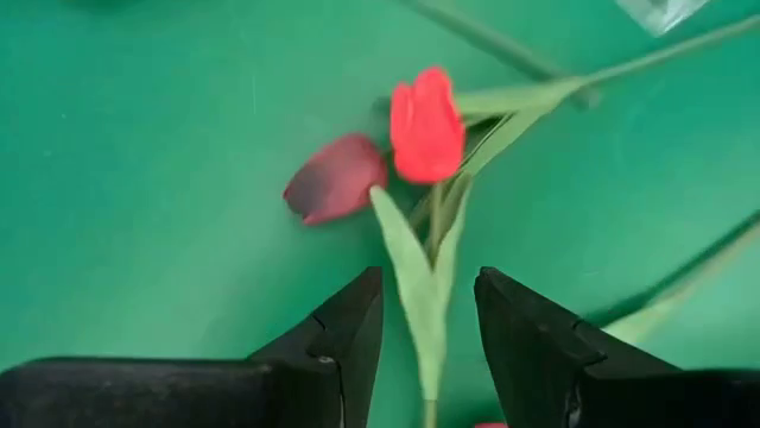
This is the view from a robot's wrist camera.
so is the red tulip at (325, 194) more than 100mm from the fingertips in a straight line or what? (yes/no) -> no
From the leaf at (539, 95) to the red tulip at (325, 194): what is the 3D move in camera-relative left/right, up/down and forward/back? Report lengths in millimeters. -> 100mm to the left, then 49mm down, then 22mm back
Must the stem at (606, 71) go left or right to be in the horizontal centre of the picture? -> left
